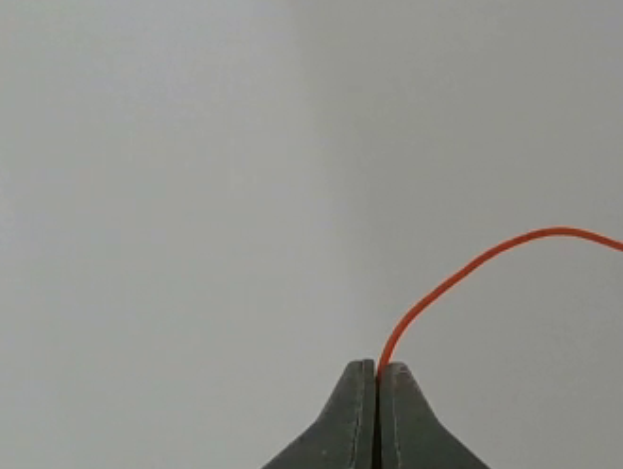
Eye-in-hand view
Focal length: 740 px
the spot at pixel (148, 462)/the spot at pixel (369, 103) farther from lens	spot at pixel (148, 462)
the spot at pixel (469, 42)/the spot at pixel (336, 418) farther from lens	spot at pixel (469, 42)
the spot at pixel (527, 161)/the spot at pixel (74, 67) farther from lens	spot at pixel (74, 67)
direct distance the spot at pixel (527, 161)–the spot at pixel (414, 99) (m)	0.051
distance from camera to the spot at pixel (414, 99) (m)	0.294
distance from the spot at pixel (336, 418) to the spot at pixel (148, 462) (m)	0.402
3D dist the spot at pixel (469, 42) to the spot at pixel (369, 103) (m)	0.047
